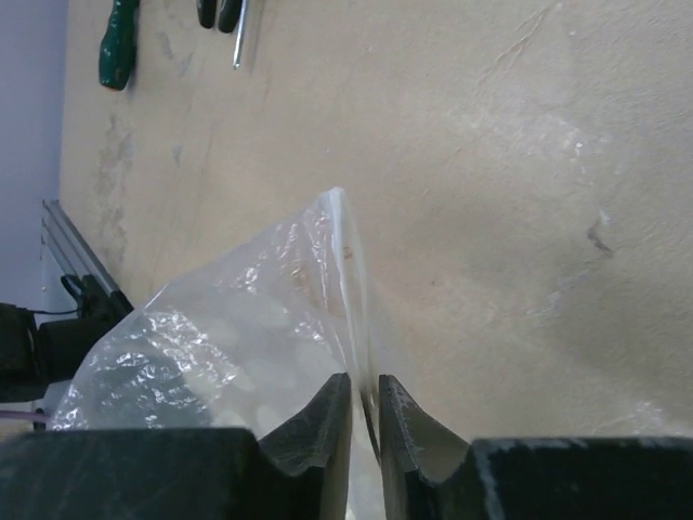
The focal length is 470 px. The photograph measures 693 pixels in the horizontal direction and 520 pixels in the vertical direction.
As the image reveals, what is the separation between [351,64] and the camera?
0.819 ft

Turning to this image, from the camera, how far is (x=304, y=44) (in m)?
0.28

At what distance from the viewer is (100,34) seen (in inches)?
20.33

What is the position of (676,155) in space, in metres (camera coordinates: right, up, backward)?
(0.107, 0.034, -0.147)

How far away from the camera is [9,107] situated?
612 millimetres

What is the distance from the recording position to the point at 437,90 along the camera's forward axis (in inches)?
8.34

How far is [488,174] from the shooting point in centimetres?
19.6

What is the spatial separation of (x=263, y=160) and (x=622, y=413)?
0.25 meters

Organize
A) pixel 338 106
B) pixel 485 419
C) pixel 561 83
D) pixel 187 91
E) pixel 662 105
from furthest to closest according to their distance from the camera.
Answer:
pixel 187 91 > pixel 338 106 > pixel 485 419 > pixel 561 83 > pixel 662 105

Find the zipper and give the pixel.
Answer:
(353,260)

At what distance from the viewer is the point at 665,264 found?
15.0 centimetres

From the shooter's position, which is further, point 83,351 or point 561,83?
point 83,351

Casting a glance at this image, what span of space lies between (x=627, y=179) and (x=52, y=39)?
0.69 meters

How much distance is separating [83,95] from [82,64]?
36 millimetres

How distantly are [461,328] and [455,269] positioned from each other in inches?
1.07

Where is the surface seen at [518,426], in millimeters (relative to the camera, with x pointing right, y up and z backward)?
(72, -70, -193)

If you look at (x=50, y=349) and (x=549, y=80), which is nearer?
(x=549, y=80)

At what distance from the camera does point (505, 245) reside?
19.2 cm
